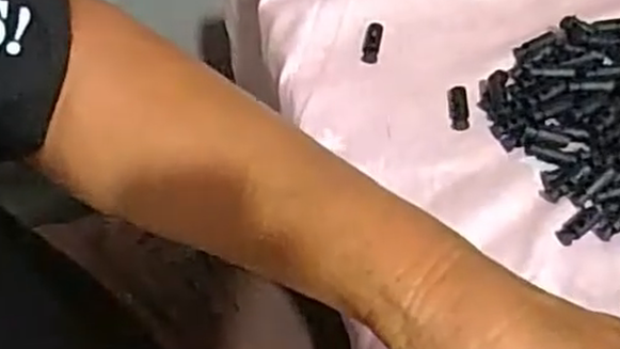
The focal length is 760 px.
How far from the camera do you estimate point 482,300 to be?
0.759 ft

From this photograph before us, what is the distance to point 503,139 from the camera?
1.310 feet

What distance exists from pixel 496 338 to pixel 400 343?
3.2 cm

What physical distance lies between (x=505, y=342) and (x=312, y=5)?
27.6cm

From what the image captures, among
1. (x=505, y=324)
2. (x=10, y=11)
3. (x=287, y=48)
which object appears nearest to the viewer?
(x=505, y=324)

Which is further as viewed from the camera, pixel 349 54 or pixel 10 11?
pixel 349 54

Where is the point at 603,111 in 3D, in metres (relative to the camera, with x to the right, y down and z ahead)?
(0.155, -0.033, 0.392)

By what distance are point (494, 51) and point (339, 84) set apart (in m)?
0.091

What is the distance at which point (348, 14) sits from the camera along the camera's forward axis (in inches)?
17.47

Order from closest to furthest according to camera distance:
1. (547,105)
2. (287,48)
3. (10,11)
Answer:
(10,11) < (547,105) < (287,48)

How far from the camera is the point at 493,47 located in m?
0.433

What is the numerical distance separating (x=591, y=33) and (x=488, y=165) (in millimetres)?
99

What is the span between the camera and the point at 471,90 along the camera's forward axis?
41.6 centimetres

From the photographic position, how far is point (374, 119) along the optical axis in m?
0.416

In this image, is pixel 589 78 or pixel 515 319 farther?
pixel 589 78

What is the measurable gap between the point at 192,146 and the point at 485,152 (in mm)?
174

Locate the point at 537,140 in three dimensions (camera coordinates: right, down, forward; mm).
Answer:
(120, -18, 393)

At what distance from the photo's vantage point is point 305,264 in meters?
0.263

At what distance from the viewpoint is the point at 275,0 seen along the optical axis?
45.9cm

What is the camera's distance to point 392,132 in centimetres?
41.1

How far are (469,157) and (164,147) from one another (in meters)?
0.174

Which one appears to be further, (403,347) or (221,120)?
(221,120)

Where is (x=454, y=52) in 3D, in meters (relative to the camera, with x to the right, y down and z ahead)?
(0.083, -0.070, 0.432)
